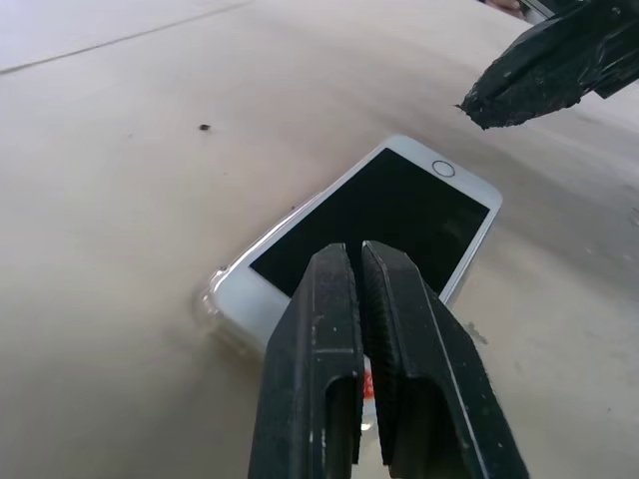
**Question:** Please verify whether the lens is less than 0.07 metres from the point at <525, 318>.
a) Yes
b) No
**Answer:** b

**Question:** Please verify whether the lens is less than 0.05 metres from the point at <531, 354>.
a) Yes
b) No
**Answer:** b

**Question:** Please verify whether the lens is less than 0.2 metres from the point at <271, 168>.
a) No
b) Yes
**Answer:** b

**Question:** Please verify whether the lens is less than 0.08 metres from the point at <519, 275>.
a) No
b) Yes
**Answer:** a

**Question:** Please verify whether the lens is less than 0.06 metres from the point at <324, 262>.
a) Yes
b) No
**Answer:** b

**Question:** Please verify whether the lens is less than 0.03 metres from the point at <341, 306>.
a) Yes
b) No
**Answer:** b

